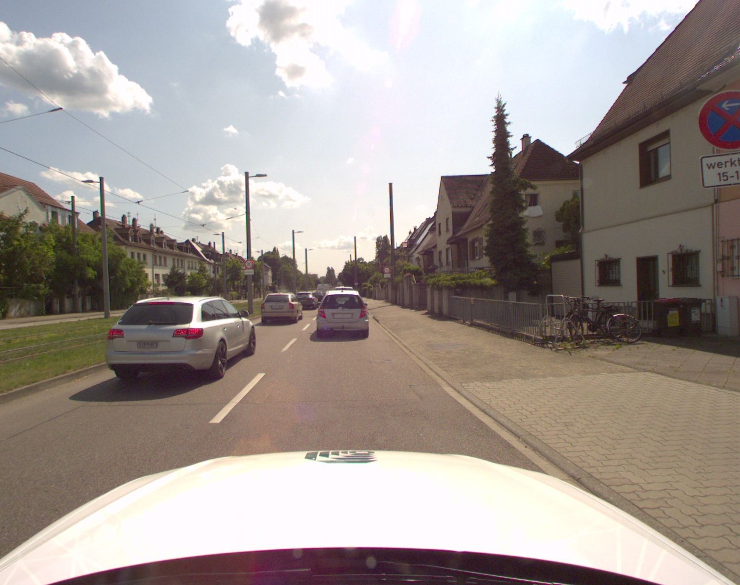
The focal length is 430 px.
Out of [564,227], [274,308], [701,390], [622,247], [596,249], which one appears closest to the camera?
[701,390]

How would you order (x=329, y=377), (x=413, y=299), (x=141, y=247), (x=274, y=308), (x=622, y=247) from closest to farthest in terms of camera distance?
1. (x=329, y=377)
2. (x=622, y=247)
3. (x=274, y=308)
4. (x=413, y=299)
5. (x=141, y=247)

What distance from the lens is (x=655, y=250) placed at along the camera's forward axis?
13.2 m

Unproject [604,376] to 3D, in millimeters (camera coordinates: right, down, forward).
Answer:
(3613, 1299, 7013)

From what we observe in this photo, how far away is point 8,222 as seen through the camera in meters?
31.5

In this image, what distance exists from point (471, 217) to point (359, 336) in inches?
907

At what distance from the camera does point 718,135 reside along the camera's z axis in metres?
4.54

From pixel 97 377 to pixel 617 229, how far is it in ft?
51.1

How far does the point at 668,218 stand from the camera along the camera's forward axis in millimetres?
12697

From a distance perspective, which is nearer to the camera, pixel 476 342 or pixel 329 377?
pixel 329 377

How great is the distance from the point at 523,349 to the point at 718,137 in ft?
20.7

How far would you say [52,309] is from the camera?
34.6 metres

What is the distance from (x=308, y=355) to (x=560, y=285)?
44.7ft

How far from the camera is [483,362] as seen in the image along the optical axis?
28.8ft

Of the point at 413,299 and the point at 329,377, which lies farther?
the point at 413,299

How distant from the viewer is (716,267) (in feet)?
36.4

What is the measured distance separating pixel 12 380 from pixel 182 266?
75.8 metres

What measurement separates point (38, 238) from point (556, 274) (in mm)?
43321

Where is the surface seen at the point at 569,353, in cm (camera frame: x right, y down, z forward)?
(411, 127, 930)

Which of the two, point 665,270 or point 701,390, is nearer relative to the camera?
point 701,390

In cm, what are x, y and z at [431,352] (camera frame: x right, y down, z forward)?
(142, 142, 1043)

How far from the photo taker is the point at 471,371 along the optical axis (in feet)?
25.9

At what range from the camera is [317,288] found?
63.7 metres
